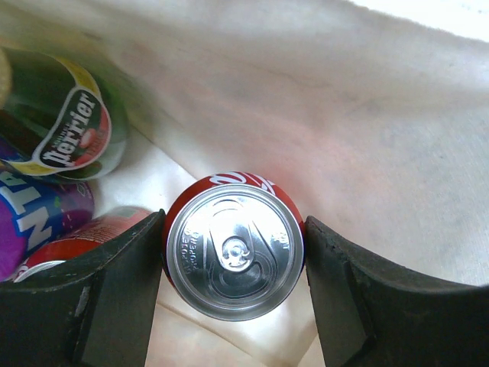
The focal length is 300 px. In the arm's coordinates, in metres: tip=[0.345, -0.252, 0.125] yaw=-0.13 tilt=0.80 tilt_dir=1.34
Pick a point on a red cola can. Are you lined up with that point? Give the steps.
Red cola can: pixel (233, 251)
Where the gripper would land, going straight down: (235, 223)
Offset right in the picture ≈ -0.003 m
Offset up in the picture ≈ -0.004 m
Picture right, in the arm's axes = (cos(yaw), sin(yaw)) = (cos(-0.13), sin(-0.13)) = (0.992, -0.130)
Picture up, in the arm's axes = (-sin(yaw), cos(yaw)) = (0.130, 0.992)
Move = offset right · picture right + offset up · picture up = -0.003 · (0.992, -0.130) + (-0.004) · (0.130, 0.992) = (-0.003, -0.004) m
Target = tip + move = (0.345, -0.252) + (-0.003, -0.004) = (0.342, -0.256) m
Distance to move = √((-0.003)² + (-0.004)²) = 0.005 m
Lined up (within 0.02 m)? 0.005 < 0.02, so yes
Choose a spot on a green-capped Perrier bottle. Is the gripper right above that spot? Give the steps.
Green-capped Perrier bottle: pixel (63, 118)
Where the gripper would land, going straight down: (235, 223)
Offset right in the picture ≈ -0.069 m
Offset up in the picture ≈ 0.047 m
Picture right, in the arm's axes = (cos(yaw), sin(yaw)) = (cos(-0.13), sin(-0.13)) = (0.992, -0.130)
Picture up, in the arm's axes = (-sin(yaw), cos(yaw)) = (0.130, 0.992)
Move = offset right · picture right + offset up · picture up = -0.069 · (0.992, -0.130) + 0.047 · (0.130, 0.992) = (-0.062, 0.056) m
Target = tip + move = (0.345, -0.252) + (-0.062, 0.056) = (0.283, -0.196) m
Distance to move = √((-0.062)² + 0.056²) = 0.084 m
Lined up (within 0.02 m)? 0.084 ≥ 0.02, so no
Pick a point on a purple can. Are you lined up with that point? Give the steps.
Purple can: pixel (40, 212)
Where the gripper would land, going straight down: (235, 223)
Offset right in the picture ≈ -0.104 m
Offset up in the picture ≈ 0.004 m
Picture right, in the arm's axes = (cos(yaw), sin(yaw)) = (cos(-0.13), sin(-0.13)) = (0.992, -0.130)
Picture up, in the arm's axes = (-sin(yaw), cos(yaw)) = (0.130, 0.992)
Move = offset right · picture right + offset up · picture up = -0.104 · (0.992, -0.130) + 0.004 · (0.130, 0.992) = (-0.103, 0.017) m
Target = tip + move = (0.345, -0.252) + (-0.103, 0.017) = (0.242, -0.235) m
Distance to move = √((-0.103)² + 0.017²) = 0.104 m
Lined up (within 0.02 m)? 0.104 ≥ 0.02, so no
